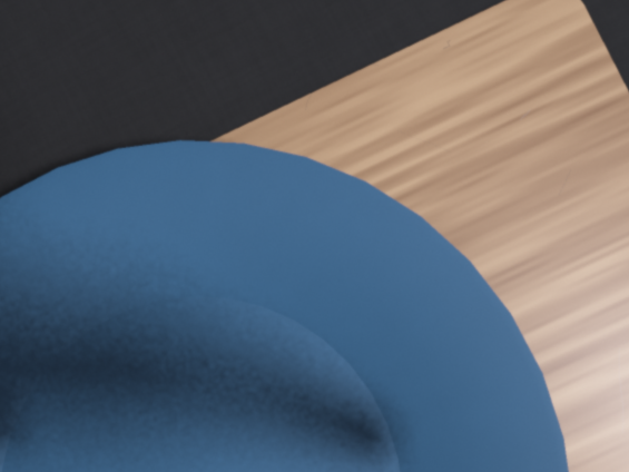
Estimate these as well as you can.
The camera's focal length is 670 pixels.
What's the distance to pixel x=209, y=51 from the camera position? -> 22.6 cm
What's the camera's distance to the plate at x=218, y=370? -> 21.2 cm
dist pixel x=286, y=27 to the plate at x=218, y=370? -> 11.5 cm
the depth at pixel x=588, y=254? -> 21.5 cm
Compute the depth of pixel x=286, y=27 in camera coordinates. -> 22.5 cm
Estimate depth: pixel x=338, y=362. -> 21.1 cm
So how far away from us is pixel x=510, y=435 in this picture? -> 19.8 cm
